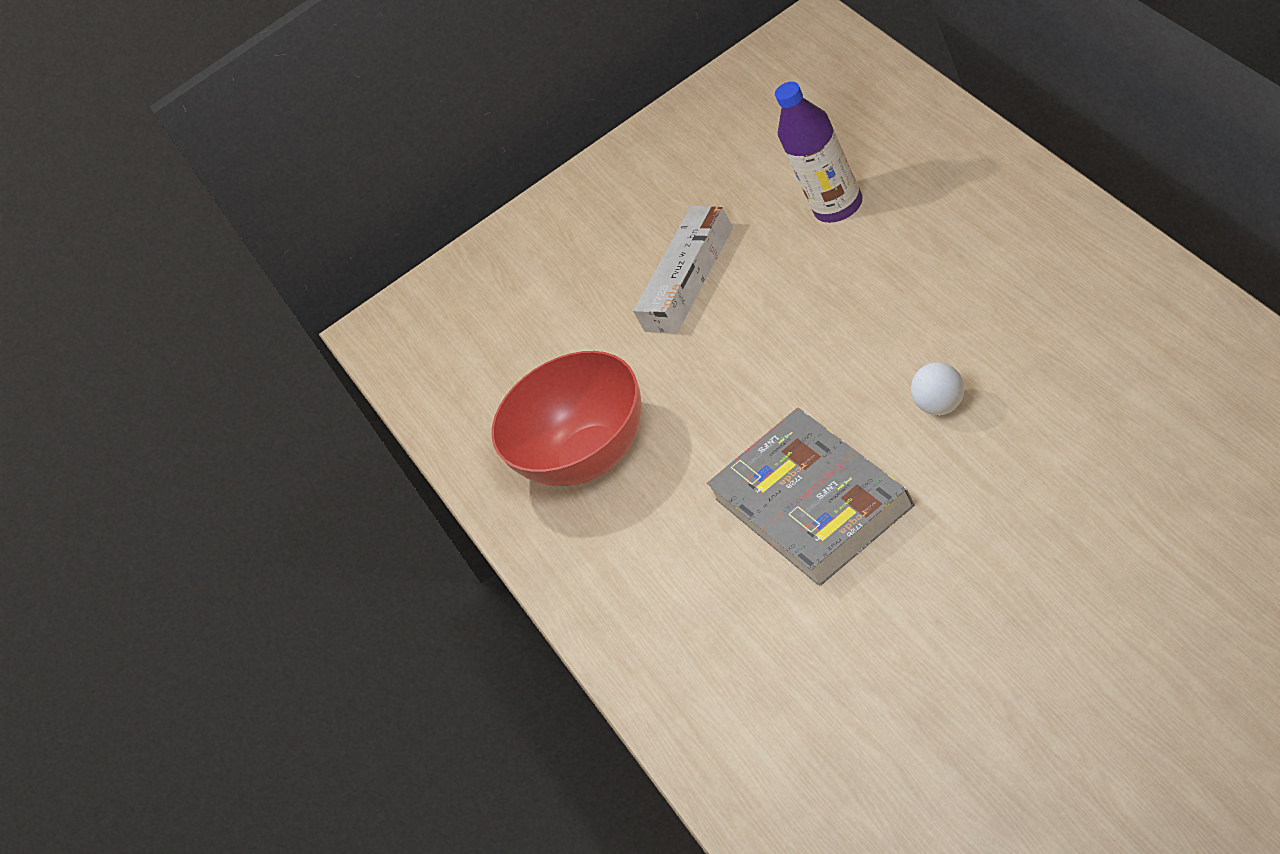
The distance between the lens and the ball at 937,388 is 8.2 ft.
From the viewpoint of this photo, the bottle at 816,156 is 9.0 ft away.
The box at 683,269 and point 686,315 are 0.2 ft apart.
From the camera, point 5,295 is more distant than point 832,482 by 6.7 ft.
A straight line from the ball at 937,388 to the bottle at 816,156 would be 1.3 ft long.
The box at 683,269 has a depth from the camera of 9.2 ft.
